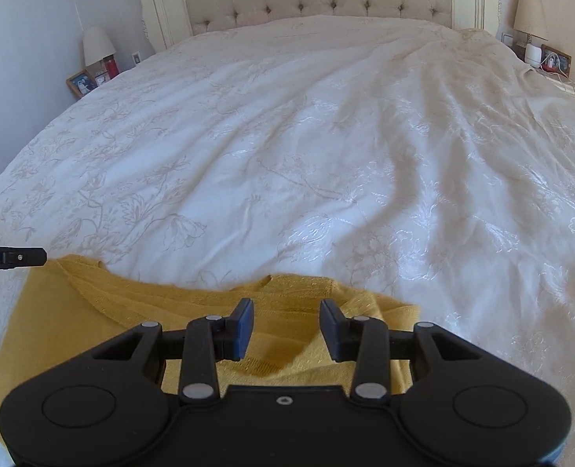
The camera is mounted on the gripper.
line length the spot at pixel (469,125) to the spot at pixel (267,55) (cm): 56.9
the spot at pixel (71,296) camera depth (cm): 24.6
nearer to lens (the spot at pixel (267,55) / the spot at pixel (89,326)): spot at pixel (89,326)
the spot at pixel (71,296) / the spot at pixel (144,349) distance (cm): 26.1
the spot at pixel (144,349) camera distance (cm): 7.2
the spot at pixel (494,352) to the spot at pixel (281,413) straight line (cm): 19.8
farther from lens, the spot at pixel (469,125) or the spot at pixel (494,352): spot at pixel (469,125)
